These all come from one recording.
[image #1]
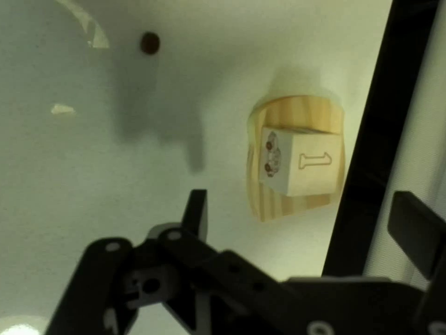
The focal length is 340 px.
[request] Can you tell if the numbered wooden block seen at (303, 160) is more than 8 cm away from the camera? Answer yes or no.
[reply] Yes
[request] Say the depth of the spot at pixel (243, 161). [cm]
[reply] 19.6
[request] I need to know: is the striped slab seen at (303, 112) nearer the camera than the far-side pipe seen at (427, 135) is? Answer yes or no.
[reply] Yes
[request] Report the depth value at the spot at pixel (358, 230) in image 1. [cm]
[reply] 27.2
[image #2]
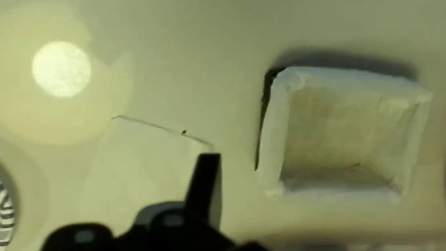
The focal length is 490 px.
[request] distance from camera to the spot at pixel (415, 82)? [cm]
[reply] 58.8
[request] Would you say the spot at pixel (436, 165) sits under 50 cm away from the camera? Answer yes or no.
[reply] No
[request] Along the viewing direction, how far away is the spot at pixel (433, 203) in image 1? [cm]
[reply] 25.2
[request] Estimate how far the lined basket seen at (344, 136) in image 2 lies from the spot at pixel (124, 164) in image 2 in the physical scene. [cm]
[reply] 27.1
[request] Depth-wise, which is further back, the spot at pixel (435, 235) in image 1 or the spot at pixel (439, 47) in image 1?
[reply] spot at pixel (439, 47) in image 1
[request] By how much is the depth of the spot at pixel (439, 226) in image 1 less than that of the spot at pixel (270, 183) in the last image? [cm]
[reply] 41.4
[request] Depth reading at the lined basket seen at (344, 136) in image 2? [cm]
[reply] 61.9
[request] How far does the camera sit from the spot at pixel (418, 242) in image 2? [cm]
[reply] 69.5
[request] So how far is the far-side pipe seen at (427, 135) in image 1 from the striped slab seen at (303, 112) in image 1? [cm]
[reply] 12.9
